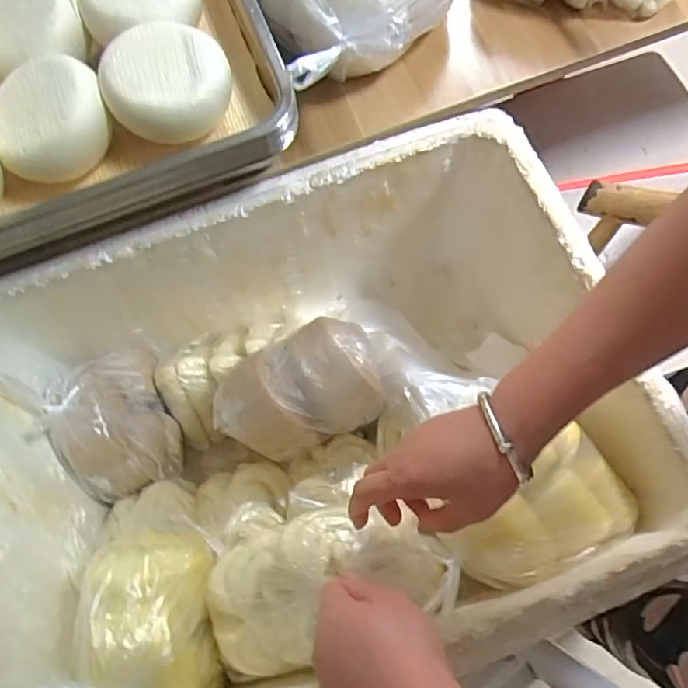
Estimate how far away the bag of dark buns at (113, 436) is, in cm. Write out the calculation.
Opposite edges: (86, 364), (138, 491)
Actual size: about 15.6 cm
Size in pixels = sqrt((138 - 86)^2 + (491 - 364)^2) = 137 px
Focal length: about 550 px
Depth = focal length * actual size / size in pixels = 550 * 15.6 / 137 = 62.6 cm
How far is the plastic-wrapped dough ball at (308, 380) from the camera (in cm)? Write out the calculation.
Opposite edges: (214, 426), (371, 352)
Actual size: about 18.5 cm
Size in pixels = sqrt((371 - 214)^2 + (426 - 352)^2) = 174 px
Depth = focal length * actual size / size in pixels = 550 * 18.5 / 174 = 58.5 cm
